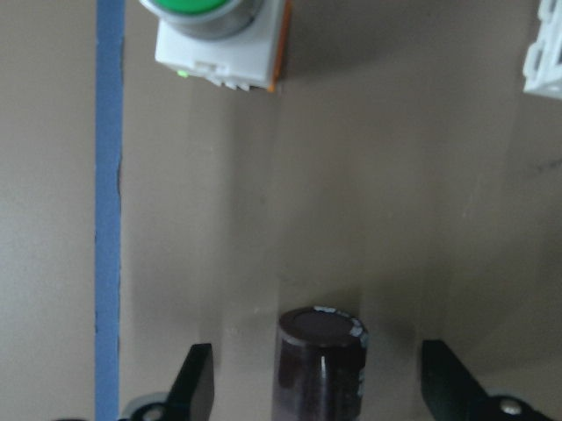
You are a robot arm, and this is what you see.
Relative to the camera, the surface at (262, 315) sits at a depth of 152 millimeters.
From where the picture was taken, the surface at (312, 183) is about 143 millimeters away.
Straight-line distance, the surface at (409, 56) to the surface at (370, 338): 101 millimeters.
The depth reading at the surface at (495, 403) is 106 millimeters.
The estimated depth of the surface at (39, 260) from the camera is 155 millimeters.
